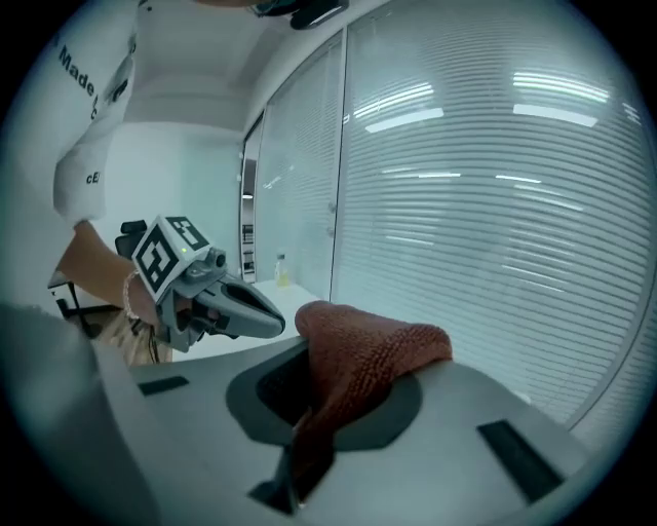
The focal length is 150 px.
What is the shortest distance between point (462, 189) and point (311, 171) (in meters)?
0.65

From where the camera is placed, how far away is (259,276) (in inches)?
55.84

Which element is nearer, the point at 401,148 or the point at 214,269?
the point at 214,269

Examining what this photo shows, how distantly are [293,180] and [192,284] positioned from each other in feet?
2.84

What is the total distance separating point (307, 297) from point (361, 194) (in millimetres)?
506

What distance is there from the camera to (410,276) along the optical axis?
0.43 m

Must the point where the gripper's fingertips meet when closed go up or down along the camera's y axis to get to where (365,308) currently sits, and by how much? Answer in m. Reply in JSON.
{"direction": "down", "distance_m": 0.132}

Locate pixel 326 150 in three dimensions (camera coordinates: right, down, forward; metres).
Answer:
(-0.014, -0.502, 0.618)

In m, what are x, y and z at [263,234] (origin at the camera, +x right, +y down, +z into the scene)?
(-0.559, -0.218, 1.228)

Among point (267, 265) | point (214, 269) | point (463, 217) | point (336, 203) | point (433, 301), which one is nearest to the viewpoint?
point (214, 269)

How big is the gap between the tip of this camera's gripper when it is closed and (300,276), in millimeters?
780

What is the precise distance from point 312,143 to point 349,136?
0.858 ft

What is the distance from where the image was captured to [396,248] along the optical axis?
17.86 inches

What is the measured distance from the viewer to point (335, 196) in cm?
60.9

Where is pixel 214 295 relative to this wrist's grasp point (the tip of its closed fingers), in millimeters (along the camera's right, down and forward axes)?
(-123, -14, 41)

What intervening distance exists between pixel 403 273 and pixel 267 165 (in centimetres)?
125.8

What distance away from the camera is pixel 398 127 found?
37.8 centimetres

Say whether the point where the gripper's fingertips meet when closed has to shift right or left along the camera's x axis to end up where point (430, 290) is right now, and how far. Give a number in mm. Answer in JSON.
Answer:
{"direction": "right", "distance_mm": 289}

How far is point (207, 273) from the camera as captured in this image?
156mm

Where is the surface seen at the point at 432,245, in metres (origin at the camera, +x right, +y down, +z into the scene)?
(0.276, -0.042, 0.372)

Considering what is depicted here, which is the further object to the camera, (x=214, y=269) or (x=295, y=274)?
(x=295, y=274)

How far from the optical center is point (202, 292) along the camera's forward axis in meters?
0.14

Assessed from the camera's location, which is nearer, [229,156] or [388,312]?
[388,312]

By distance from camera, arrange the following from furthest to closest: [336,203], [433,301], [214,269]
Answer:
1. [336,203]
2. [433,301]
3. [214,269]

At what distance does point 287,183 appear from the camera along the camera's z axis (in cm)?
88.1

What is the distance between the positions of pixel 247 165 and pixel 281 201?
1.70 metres

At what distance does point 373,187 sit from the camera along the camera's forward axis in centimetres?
48.7
